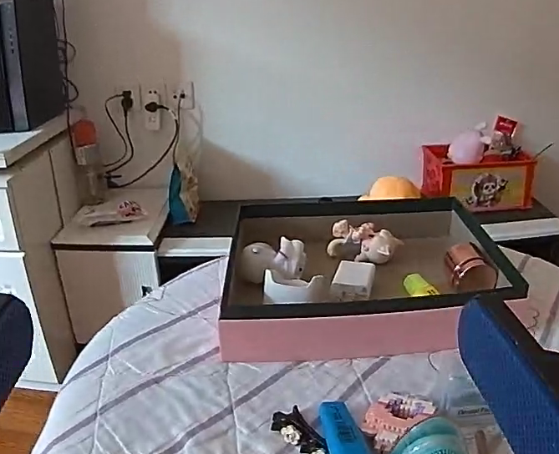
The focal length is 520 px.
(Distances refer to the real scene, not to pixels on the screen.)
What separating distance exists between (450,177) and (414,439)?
4.187 ft

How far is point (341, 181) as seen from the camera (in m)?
1.688

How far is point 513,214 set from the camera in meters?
1.487

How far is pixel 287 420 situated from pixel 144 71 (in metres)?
1.393

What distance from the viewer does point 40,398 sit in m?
1.340

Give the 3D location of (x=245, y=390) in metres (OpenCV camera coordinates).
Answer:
(-0.027, 0.139, 0.418)

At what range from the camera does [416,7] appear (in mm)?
1478

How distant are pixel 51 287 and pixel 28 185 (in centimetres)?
30.5

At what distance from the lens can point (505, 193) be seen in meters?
1.491

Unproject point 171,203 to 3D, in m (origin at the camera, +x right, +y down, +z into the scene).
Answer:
(-0.318, -0.068, 1.499)

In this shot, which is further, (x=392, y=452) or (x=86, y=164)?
(x=86, y=164)

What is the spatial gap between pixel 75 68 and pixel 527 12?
152.9cm

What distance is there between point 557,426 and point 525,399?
0.012 meters

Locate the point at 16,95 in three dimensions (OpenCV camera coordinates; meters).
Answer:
(-0.710, -0.339, 1.227)

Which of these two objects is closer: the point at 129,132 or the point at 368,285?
the point at 368,285

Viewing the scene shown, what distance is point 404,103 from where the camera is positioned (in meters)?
1.593

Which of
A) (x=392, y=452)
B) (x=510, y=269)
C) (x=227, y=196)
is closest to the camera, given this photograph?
(x=392, y=452)

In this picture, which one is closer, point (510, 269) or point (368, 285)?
point (510, 269)

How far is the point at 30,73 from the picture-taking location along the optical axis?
125.6 cm

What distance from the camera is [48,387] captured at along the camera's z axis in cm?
135.8

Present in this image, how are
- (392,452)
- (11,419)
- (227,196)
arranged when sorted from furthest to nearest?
(227,196), (11,419), (392,452)

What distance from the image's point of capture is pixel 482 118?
161.7cm

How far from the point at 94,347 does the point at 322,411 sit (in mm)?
230
